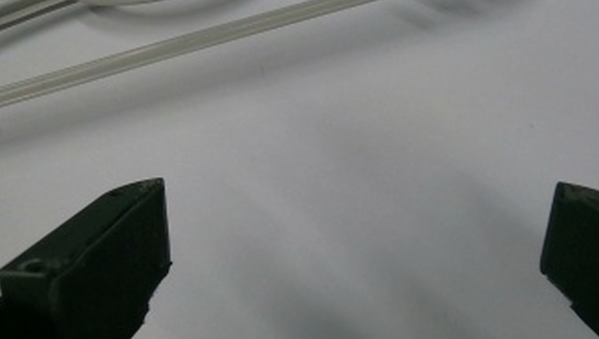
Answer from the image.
The estimated depth of the spot at pixel x=466, y=109 from the camera is 170 mm.
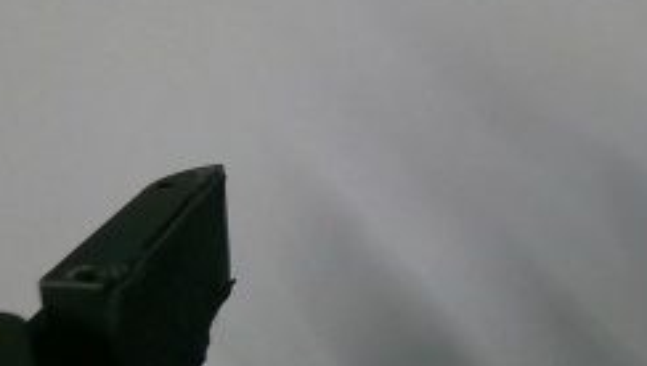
The estimated depth of the spot at pixel x=603, y=242 from the camera is 128 mm.
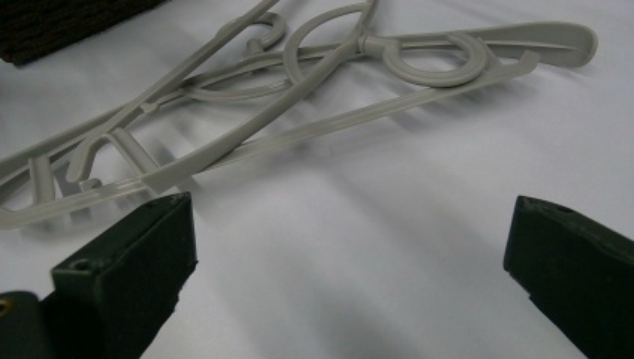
The estimated depth of the spot at pixel x=251, y=38 from the camera is 289 mm.
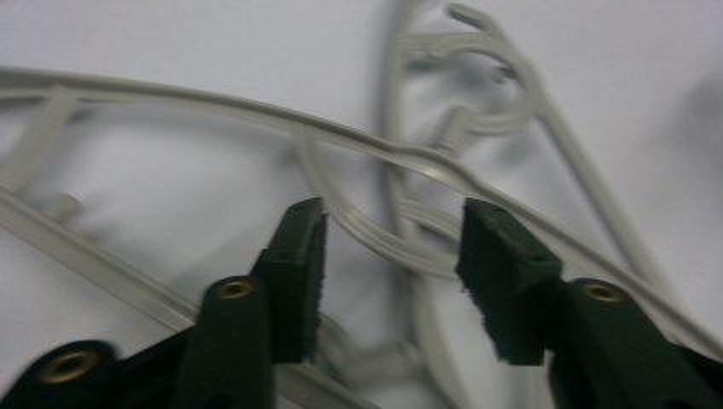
The estimated depth of the spot at pixel x=109, y=273 from the camera is 139 mm.
